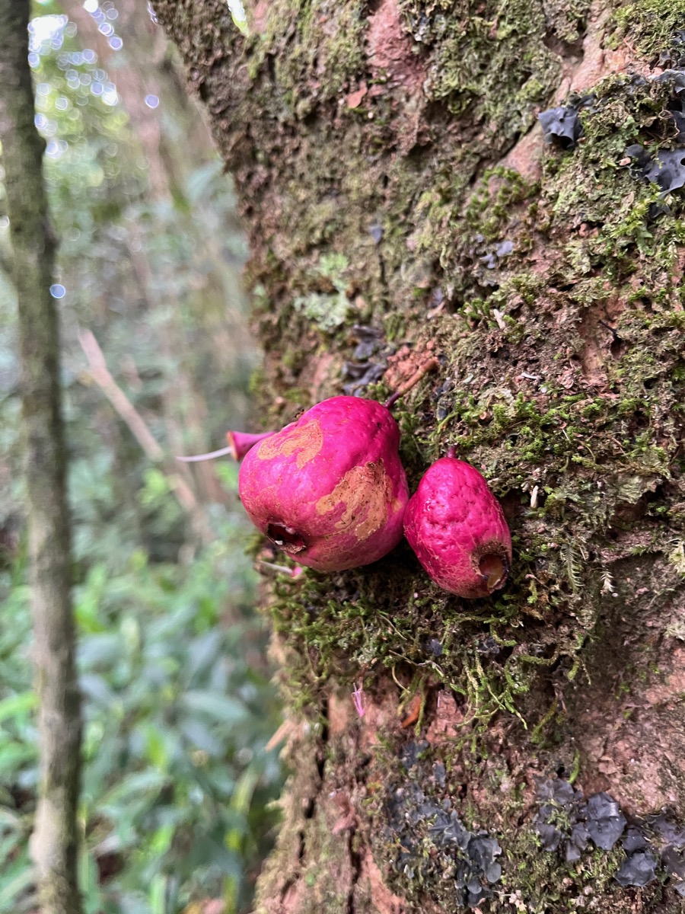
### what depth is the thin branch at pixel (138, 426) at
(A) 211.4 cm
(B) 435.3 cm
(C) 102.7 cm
C

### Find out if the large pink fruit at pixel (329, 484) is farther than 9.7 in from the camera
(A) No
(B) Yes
A

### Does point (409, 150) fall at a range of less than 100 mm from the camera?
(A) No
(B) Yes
A

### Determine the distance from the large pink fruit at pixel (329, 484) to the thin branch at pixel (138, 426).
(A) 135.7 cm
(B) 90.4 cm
B

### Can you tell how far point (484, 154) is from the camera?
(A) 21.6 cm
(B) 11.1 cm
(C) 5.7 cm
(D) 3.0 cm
A

